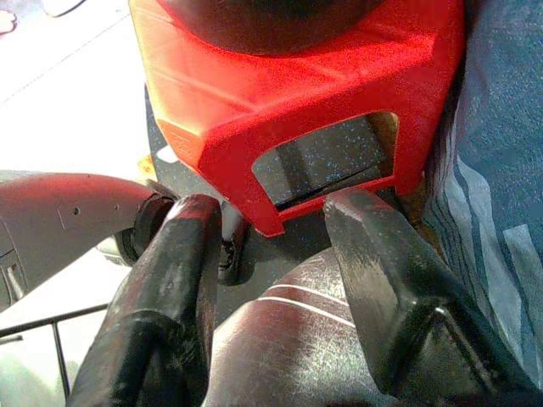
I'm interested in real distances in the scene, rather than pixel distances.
How far is it from the spot at pixel column 145, row 48 over to the spot at pixel column 259, row 255? Roughly is fine.
About 48 cm
Camera distance of the spot at pixel column 126, row 220? Roughly is fine.
About 33 cm
Measure how much further back the spot at pixel column 470, row 21 is relative to the spot at pixel column 379, row 257. Roughly is fine.
About 20 cm
Can you tell how far the spot at pixel column 145, row 48 is from the camera? Roughly is fine.
About 32 cm
More than 70 cm between the camera and the spot at pixel column 309, row 118? Reply YES or NO.
NO
How far is the spot at pixel column 259, row 255 from me, looking through this camera? Roughly is fine.
About 72 cm
How far is the spot at pixel column 50, row 206 from where the picture was taken? Roughly is fine.
About 24 cm
